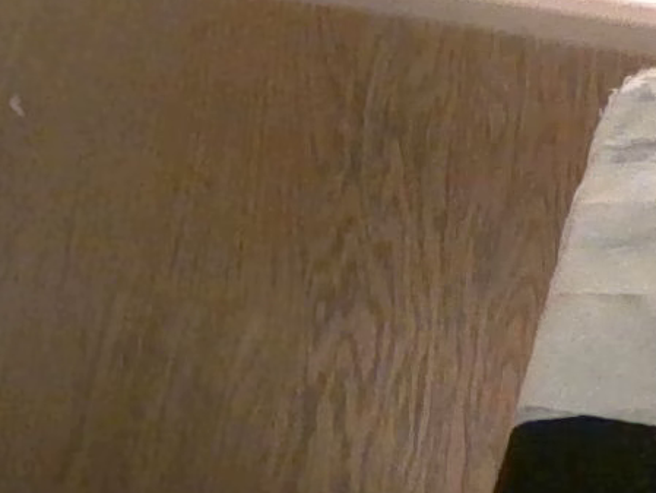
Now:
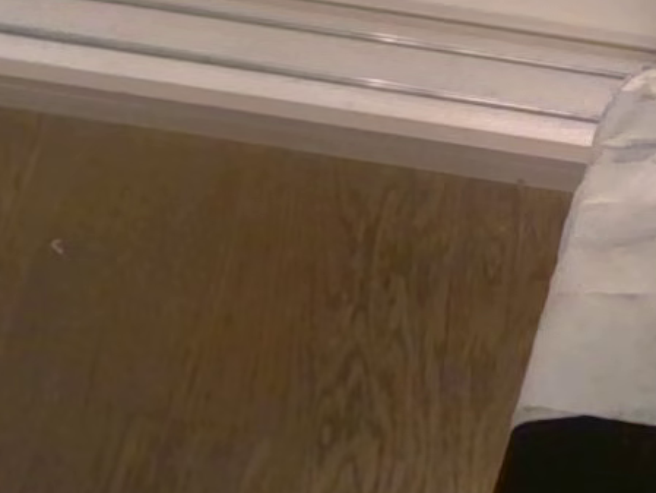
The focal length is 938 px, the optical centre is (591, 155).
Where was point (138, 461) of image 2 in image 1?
[123, 337]
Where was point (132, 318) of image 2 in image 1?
[105, 185]
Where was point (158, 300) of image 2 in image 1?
[132, 165]
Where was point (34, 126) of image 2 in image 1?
out of view
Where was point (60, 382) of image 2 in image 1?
[34, 254]
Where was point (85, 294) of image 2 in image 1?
[52, 159]
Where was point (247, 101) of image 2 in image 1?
out of view
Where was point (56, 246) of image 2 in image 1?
[15, 105]
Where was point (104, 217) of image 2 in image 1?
[65, 72]
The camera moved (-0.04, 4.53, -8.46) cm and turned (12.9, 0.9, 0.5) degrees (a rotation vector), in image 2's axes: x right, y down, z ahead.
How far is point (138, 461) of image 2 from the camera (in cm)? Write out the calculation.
In image 1: (123, 337)
Lens distortion: small
Corrected for the turn = (123, 337) rotated by (-12.9, -0.9, -0.5) degrees = (71, 578)
Disparity in y = 578 - 461 = 117 px
Pixels from centre = 578 - 155 = 423 px
Depth = (focal length × move down - pixels from centre × move ahead) / disparity = (938 × 4.53 - 423 × (-8.46)) / 117 = (4249.14 - (-3578.58)) / 117 = 7827.72 / 117 = 66.9 cm
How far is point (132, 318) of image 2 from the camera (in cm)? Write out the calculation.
In image 1: (105, 185)
Lens distortion: small
Corrected for the turn = (105, 185) rotated by (-12.9, -0.9, -0.5) degrees = (70, 407)
Disparity in y = 407 - 318 = 89 px
Pixels from centre = 407 - 155 = 252 px
Depth = (focal length × move down - pixels from centre × move ahead) / disparity = (938 × 4.53 - 252 × (-8.46)) / 89 = (4249.14 - (-2131.92)) / 89 = 6381.06 / 89 = 71.7 cm
